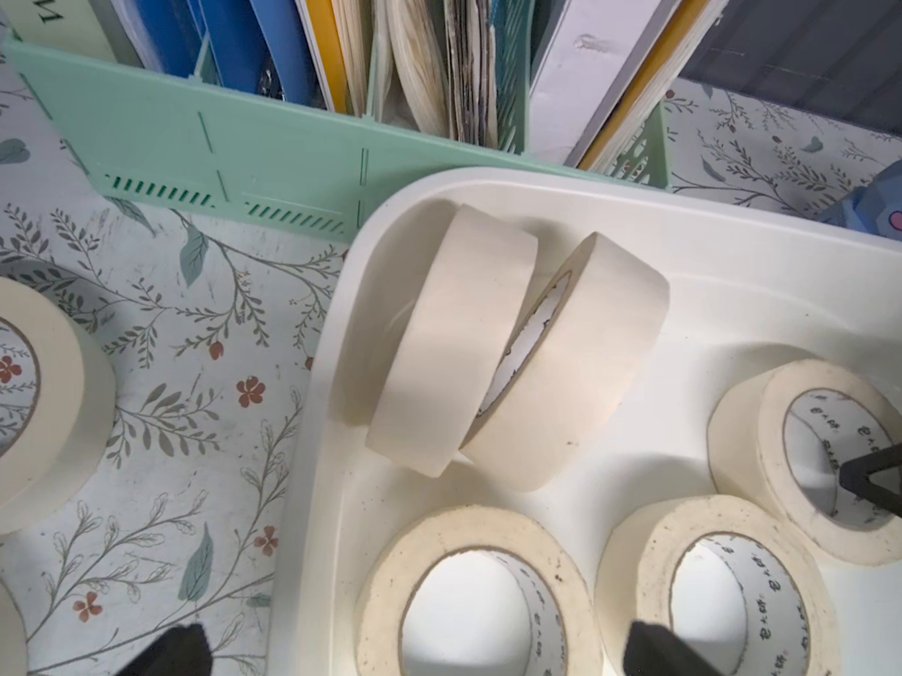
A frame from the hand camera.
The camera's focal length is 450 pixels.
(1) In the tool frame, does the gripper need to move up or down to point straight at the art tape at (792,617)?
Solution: down
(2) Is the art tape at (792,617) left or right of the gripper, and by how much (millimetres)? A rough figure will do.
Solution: right 204
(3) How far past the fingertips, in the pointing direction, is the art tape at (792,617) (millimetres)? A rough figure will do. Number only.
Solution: 99
